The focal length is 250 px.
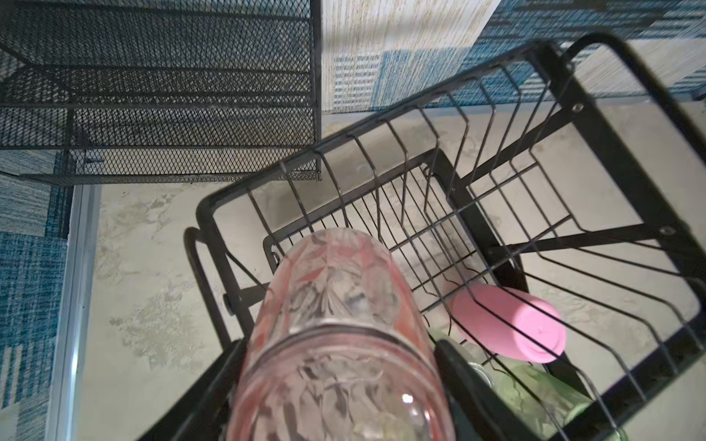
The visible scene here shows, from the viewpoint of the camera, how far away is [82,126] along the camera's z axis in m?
0.302

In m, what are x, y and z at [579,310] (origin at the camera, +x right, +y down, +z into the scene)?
(0.356, 0.131, 0.416)

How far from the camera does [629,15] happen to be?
349 mm

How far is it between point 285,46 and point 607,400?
1.206 ft

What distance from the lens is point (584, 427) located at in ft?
0.493

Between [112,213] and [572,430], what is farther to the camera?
[112,213]

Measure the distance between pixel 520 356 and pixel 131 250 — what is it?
0.519 meters

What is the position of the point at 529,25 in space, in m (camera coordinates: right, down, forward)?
(0.236, -0.245, 0.339)

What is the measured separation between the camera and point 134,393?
0.323 meters

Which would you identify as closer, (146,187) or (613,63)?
(146,187)

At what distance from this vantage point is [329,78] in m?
0.371

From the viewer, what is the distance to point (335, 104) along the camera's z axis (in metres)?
0.425

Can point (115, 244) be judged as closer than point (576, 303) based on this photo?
Yes

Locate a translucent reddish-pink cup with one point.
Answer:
(336, 312)

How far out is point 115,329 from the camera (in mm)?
333

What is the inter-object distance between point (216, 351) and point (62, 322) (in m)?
0.262

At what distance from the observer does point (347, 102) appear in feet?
1.391

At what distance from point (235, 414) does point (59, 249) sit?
0.542 m
